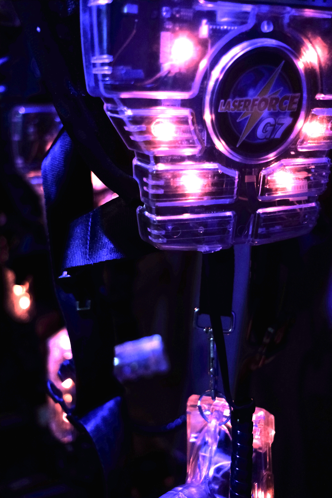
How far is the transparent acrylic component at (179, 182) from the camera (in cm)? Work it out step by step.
Edges: (133, 173), (238, 180)
Real size ≈ 7.6 cm
Size in pixels = √((238 - 133)² + (180 - 173)²) = 105 px
Focal length ≈ 480 px
Distance = focal length · real size / size in pixels = 480 · 7.6 / 105 = 34.7 cm
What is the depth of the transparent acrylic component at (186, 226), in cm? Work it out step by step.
Edges: (138, 227), (234, 232)
Real size ≈ 7.2 cm
Size in pixels = √((234 - 138)² + (232 - 227)²) = 96 px
Distance = focal length · real size / size in pixels = 480 · 7.2 / 96 = 36.0 cm
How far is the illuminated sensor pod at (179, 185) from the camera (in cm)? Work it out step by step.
Edges: (133, 173), (238, 180)
Real size ≈ 7.6 cm
Size in pixels = √((238 - 133)² + (180 - 173)²) = 105 px
Distance = focal length · real size / size in pixels = 480 · 7.6 / 105 = 34.7 cm
